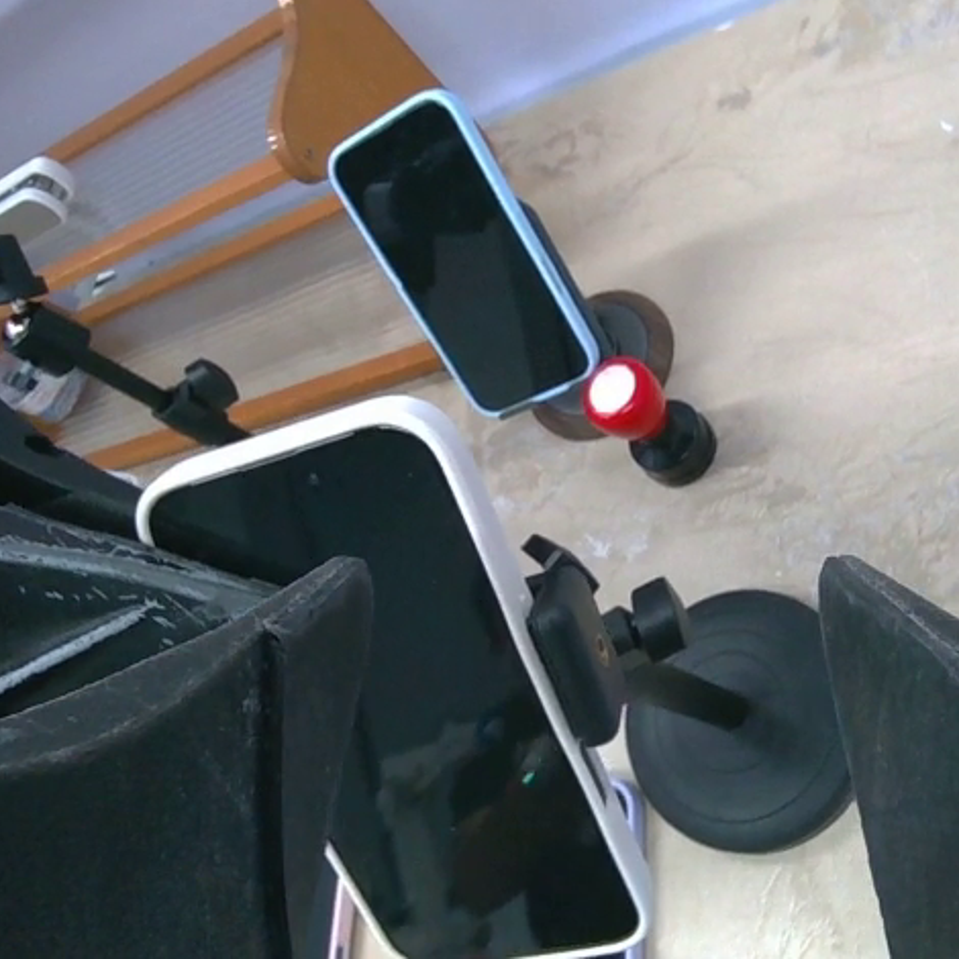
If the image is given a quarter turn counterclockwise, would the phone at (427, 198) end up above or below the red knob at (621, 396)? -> Below.
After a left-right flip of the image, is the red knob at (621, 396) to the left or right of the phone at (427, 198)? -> Left.
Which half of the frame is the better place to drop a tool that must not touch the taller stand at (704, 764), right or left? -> Left.
